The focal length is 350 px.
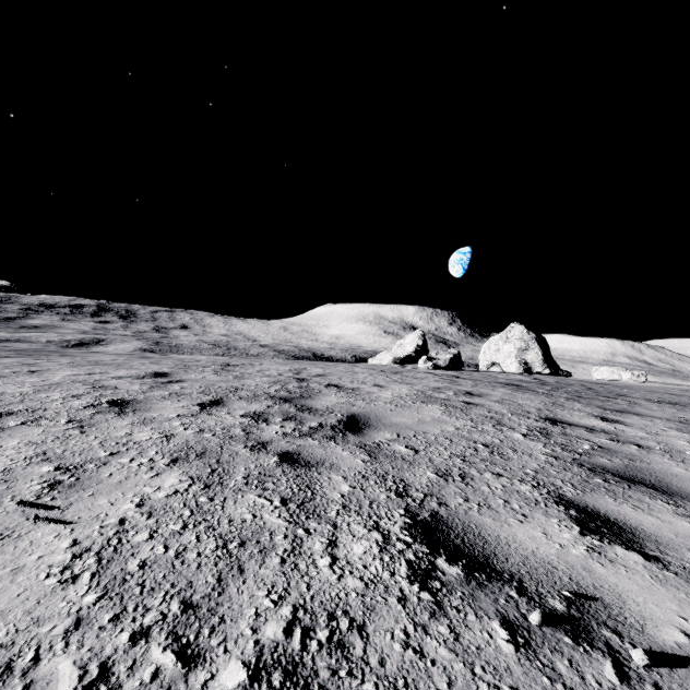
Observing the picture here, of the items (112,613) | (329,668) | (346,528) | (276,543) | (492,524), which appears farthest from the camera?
(492,524)

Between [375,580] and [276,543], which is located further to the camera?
[276,543]

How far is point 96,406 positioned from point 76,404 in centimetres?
28

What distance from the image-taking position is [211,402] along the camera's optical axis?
185 inches

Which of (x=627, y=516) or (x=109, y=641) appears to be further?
(x=627, y=516)

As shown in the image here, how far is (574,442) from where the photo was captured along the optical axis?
3.87 meters

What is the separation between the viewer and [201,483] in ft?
7.19

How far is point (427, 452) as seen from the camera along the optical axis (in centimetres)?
311

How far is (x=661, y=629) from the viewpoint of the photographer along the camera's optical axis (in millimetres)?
1283

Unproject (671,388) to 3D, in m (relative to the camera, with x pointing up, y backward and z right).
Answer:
(-1.97, -15.57, 14.58)

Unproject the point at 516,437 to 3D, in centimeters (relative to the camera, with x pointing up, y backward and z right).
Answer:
(-104, -391, 192)

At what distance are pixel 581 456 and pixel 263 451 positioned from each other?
2.99m

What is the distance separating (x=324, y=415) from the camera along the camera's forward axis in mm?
4367

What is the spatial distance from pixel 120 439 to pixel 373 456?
2.12 meters

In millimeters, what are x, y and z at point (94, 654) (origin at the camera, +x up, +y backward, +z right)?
(-937, -1055, -756)

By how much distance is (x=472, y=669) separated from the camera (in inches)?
42.6

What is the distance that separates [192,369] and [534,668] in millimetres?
9667

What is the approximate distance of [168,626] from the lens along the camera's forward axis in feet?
3.83

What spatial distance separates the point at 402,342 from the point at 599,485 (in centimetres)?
4036

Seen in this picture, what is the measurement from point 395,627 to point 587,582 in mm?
923

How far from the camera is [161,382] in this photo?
6.18 meters

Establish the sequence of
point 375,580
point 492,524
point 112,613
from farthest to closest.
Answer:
point 492,524 > point 375,580 > point 112,613

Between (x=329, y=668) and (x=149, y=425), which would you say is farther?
(x=149, y=425)
